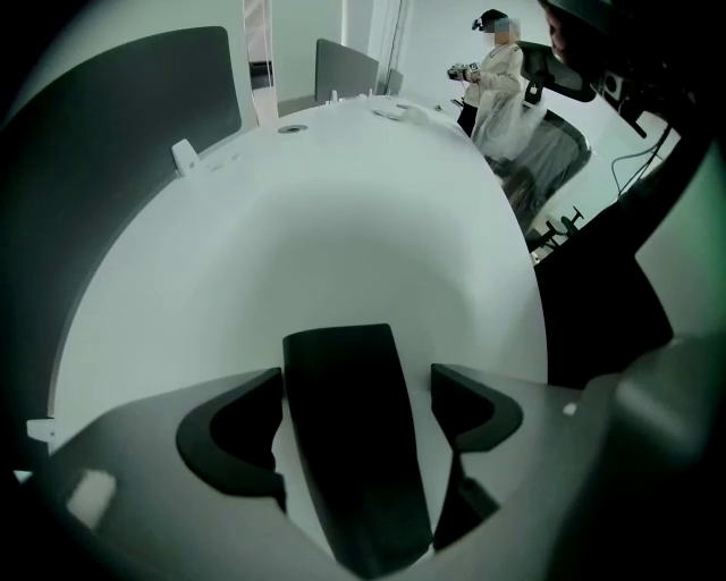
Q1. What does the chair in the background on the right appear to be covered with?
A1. Clear plastic sheeting

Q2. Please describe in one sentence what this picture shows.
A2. A wide-angle view from a gripper shows a dark, elongated object between its jaws above a white surface, with grey panels around it and a person standing in the background.

Q3. From where this photo was taken, how far away is point [431, 327]? In inches, please. Answer in a sentence.
A3. From where the picture was taken, point [431, 327] is about 4.9 inches away.

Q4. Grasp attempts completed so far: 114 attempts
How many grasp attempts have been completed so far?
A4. 114 attempts

Q5. Could you estimate how far the white table at [374, 216] is from the camera? In inches, please. Answer in a sentence.
A5. The white table at [374, 216] sits 6.7 inches from the camera.

Q6. Say the depth of point [390, 194]. In inches, please. Answer in a sentence.
A6. Point [390, 194] lies at roughly 7.6 inches from the camera.

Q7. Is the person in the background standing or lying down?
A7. Standing

Q8. Point [368, 143] or point [246, 288], farther from camera? Answer in a sentence.
A8. Checking point [368, 143] against point [246, 288], the farther from the camera turns out to be point [368, 143].

